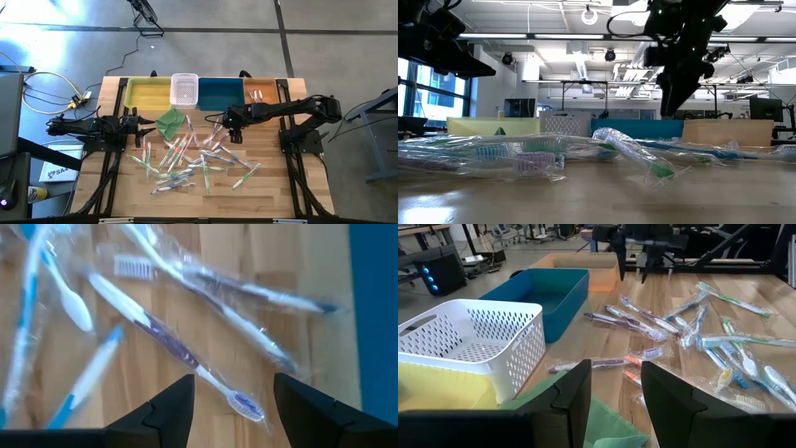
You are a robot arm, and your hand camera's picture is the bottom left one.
Seen from the wrist camera, the purple-and-white toothbrush at (177, 347) is offset from the fingertips by 43 mm left.
The axial distance from the jaws to the purple-and-white toothbrush at (177, 347) is 67 mm.
